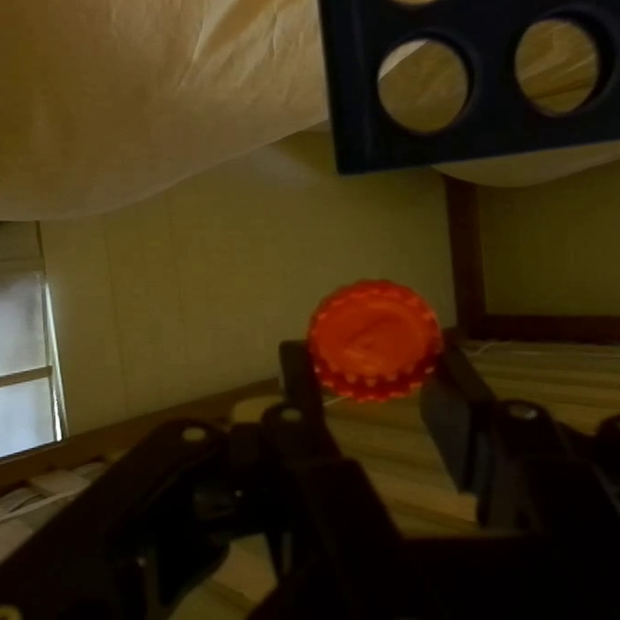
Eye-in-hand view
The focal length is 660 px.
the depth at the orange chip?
161 mm
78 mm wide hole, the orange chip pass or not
yes
